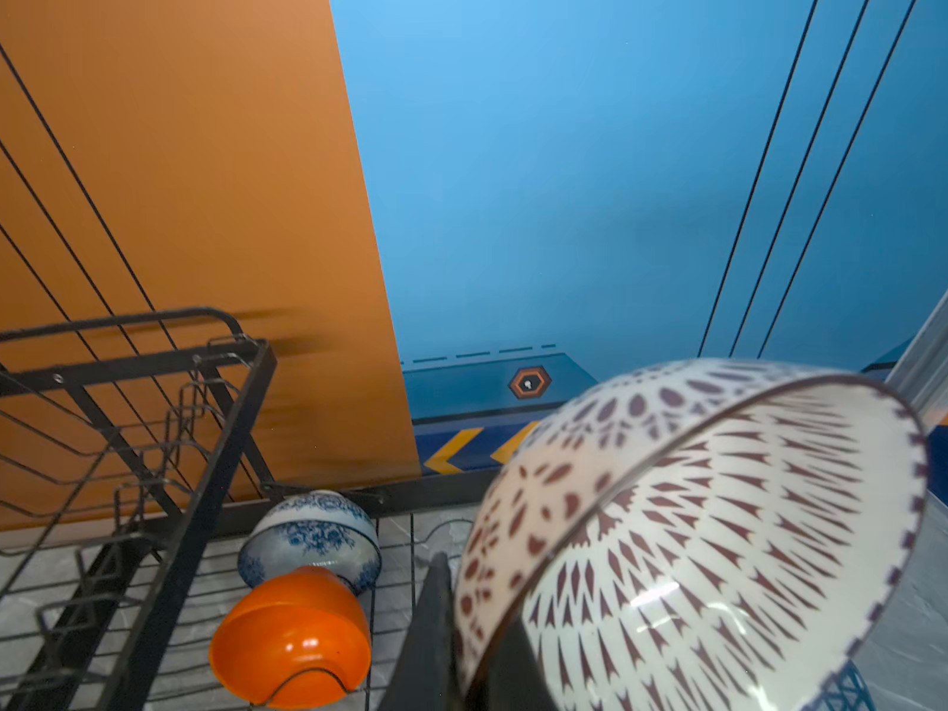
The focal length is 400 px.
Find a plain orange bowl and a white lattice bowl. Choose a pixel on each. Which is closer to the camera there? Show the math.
Plain orange bowl: pixel (297, 628), depth ≈ 31.2 cm
White lattice bowl: pixel (691, 539), depth ≈ 12.7 cm
Compare the depths: 12.7 < 31.2
Answer: white lattice bowl
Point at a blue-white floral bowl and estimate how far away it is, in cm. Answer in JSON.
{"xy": [324, 544], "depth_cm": 39.0}
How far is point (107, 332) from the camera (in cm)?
35.5
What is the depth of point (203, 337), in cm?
36.8
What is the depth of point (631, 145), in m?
0.310
